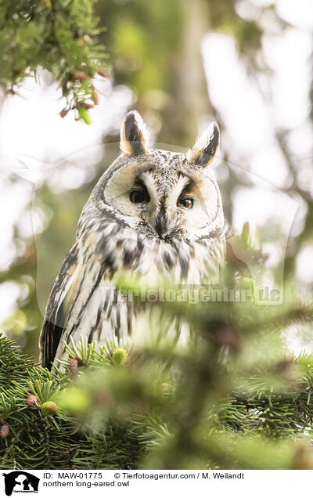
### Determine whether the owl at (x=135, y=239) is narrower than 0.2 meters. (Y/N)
Y

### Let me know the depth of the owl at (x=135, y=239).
The owl at (x=135, y=239) sits about 529 millimeters away.

